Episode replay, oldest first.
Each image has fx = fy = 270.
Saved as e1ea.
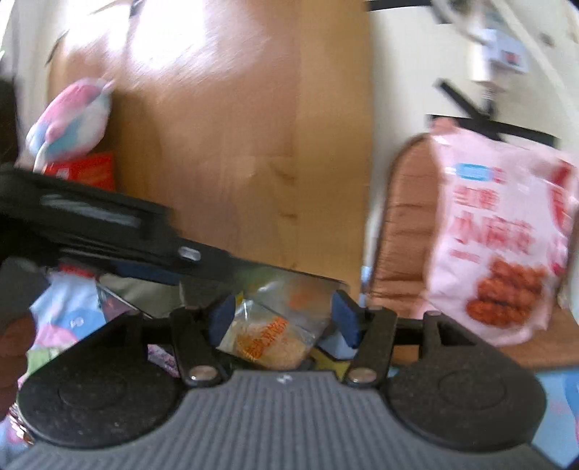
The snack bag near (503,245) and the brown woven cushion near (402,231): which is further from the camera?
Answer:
The brown woven cushion sits farther back.
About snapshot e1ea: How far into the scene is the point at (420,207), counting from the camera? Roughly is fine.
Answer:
Looks like 29 cm.
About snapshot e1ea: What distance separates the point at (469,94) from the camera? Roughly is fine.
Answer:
Depth: 24 cm.
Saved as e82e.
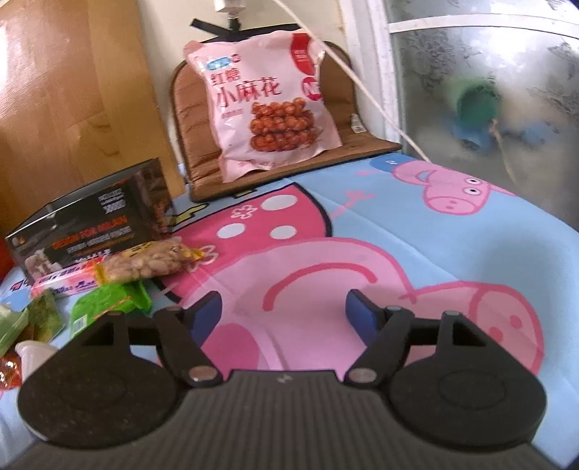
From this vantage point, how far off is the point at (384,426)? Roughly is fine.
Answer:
I'd estimate 4 cm.
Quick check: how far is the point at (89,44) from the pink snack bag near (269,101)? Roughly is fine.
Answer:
About 33 cm, straight-line.
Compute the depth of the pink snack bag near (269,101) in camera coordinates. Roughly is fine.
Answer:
Depth: 36 cm.
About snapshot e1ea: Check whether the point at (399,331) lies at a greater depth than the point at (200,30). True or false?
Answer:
False
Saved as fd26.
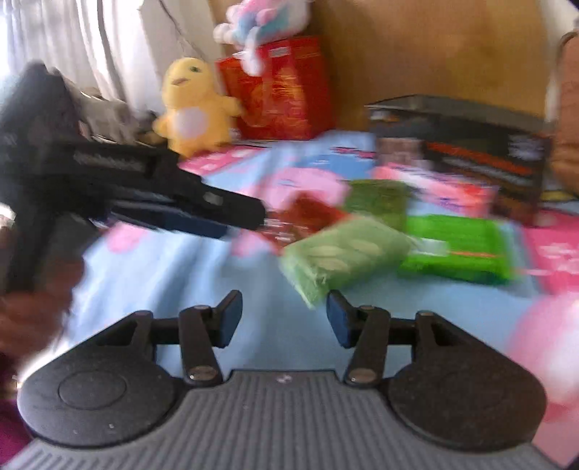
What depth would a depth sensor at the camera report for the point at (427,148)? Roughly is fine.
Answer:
About 22 cm from the camera.
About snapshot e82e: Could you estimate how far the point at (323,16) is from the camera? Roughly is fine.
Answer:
That's 43 cm.
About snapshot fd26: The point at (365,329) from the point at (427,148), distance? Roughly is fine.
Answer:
I get 21 cm.
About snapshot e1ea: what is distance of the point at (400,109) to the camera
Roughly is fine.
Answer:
Close to 28 cm.
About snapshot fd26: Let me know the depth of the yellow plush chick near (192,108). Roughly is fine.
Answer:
46 cm or so.
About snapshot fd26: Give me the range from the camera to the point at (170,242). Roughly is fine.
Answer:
It's roughly 27 cm from the lens.
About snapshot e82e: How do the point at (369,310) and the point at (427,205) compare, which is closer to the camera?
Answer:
The closer one is the point at (369,310).
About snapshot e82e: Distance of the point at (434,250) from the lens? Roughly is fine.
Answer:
18 cm, roughly.
